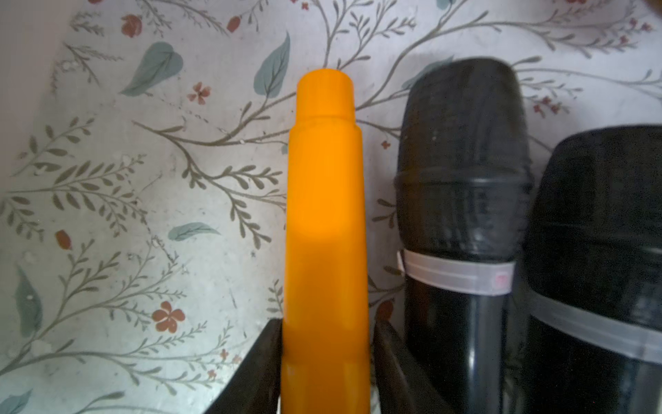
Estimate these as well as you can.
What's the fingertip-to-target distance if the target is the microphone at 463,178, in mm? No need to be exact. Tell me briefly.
75 millimetres.
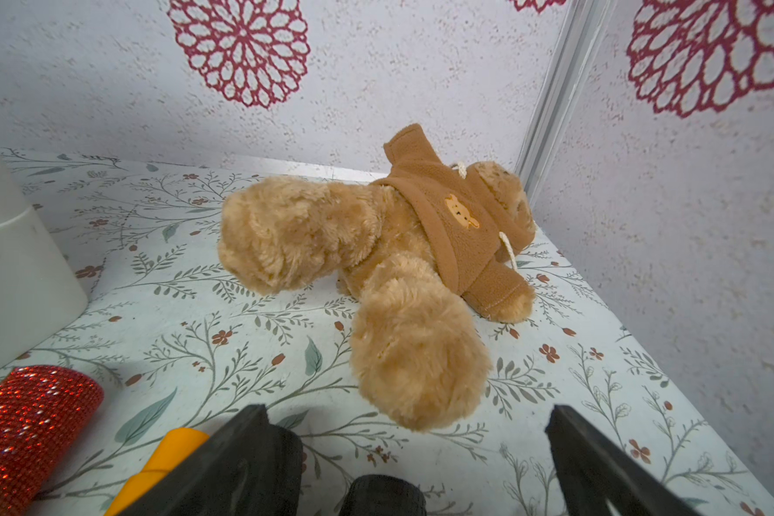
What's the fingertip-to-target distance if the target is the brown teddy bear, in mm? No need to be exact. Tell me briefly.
149 millimetres.
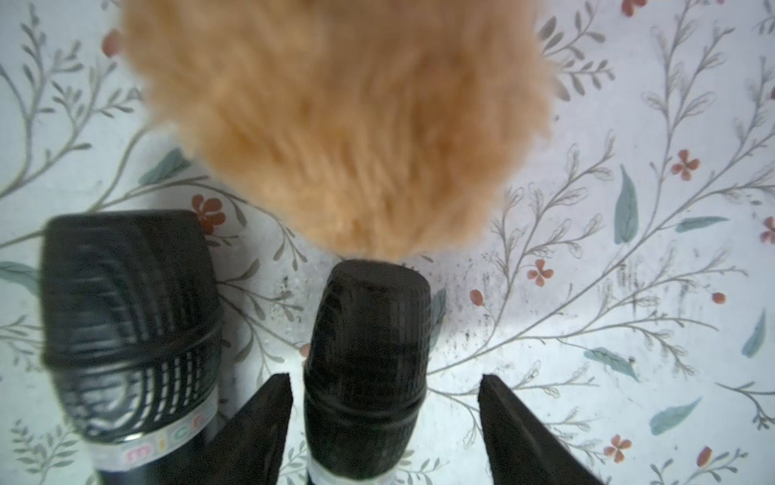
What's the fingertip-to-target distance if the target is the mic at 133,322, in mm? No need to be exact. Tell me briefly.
79 millimetres.
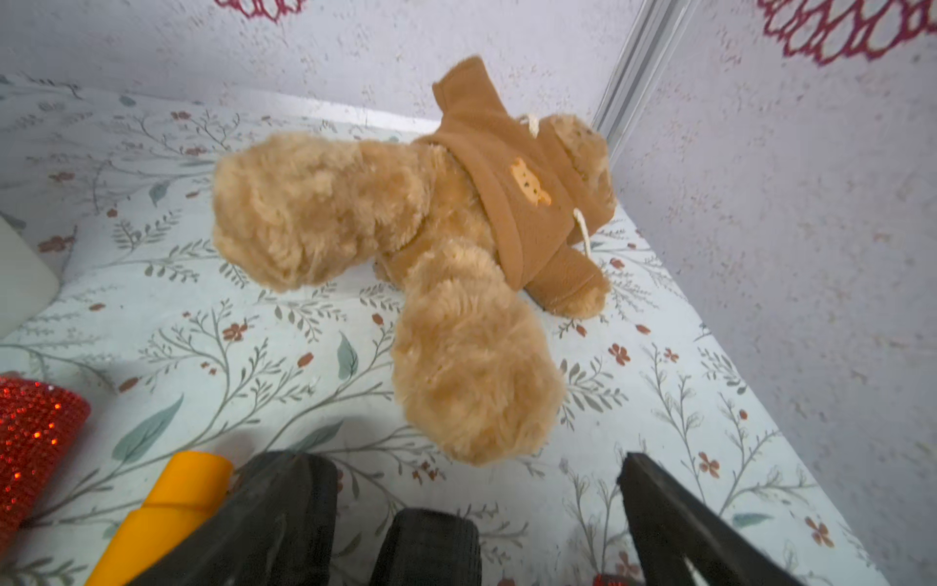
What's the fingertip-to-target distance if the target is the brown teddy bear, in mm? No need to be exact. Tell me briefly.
146 millimetres.
